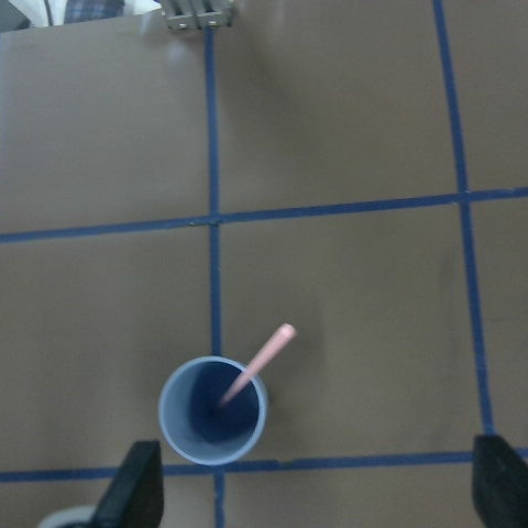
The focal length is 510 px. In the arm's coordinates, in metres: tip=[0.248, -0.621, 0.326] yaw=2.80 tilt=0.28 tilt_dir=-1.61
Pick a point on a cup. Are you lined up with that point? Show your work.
Cup: at (209, 435)
Where the gripper would land: (320, 385)
Error right in the image ≈ -0.099 m
Error up in the image ≈ -0.041 m
Image right, in the arm's axes = (cos(yaw), sin(yaw)) = (cos(2.80), sin(2.80)) = (-0.942, 0.335)
Image up, in the arm's axes = (-sin(yaw), cos(yaw)) = (-0.335, -0.942)
Move = error right * image right + error up * image up = -0.099 * (-0.942, 0.335) + (-0.041) * (-0.335, -0.942) = (0.107, 0.005) m
Target = tip + move = (0.248, -0.621) + (0.107, 0.005) = (0.355, -0.616) m
Distance to move = sqrt(0.107^2 + 0.005^2) = 0.107 m
Lined up (within 0.02 m)? 0.107 >= 0.02, so no
